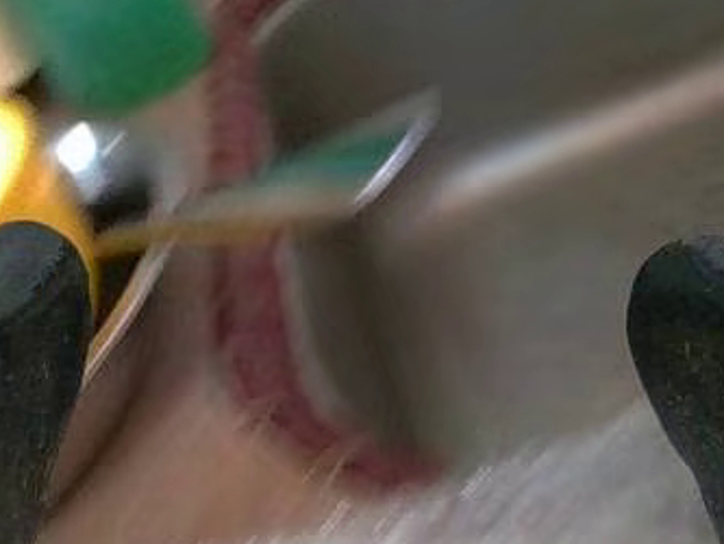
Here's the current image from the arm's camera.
Operator: Looking at this photo, what's the depth of the spot at (662, 201)? Use millimetres.
Robot: 419
Operator: Seen from the camera, which is farther off, the spot at (444, 314) or the spot at (705, 384)?
Robot: spot at (444, 314)
Operator: How far is the spot at (664, 453) from where the picture was taken? Use millimetres.
Robot: 104
Operator: Estimate the camera's range to the spot at (388, 542). Use millimetres.
Robot: 110
